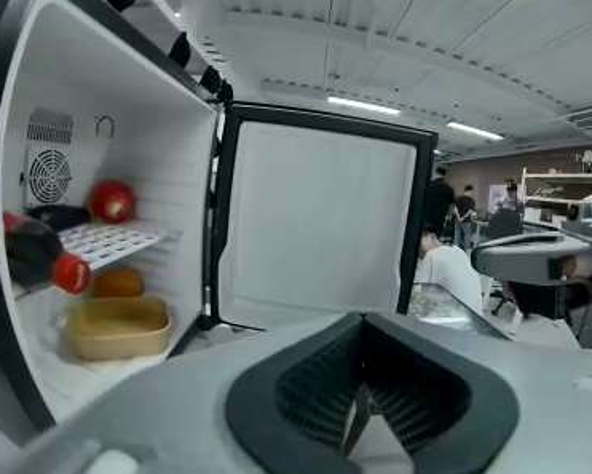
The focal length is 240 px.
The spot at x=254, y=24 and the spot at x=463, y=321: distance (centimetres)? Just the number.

329

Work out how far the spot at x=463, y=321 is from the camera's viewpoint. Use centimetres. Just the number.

77

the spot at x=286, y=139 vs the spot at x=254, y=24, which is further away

spot at x=254, y=24

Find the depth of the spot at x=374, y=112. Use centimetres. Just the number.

379

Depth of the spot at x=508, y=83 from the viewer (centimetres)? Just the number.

195

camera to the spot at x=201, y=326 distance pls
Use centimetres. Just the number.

54

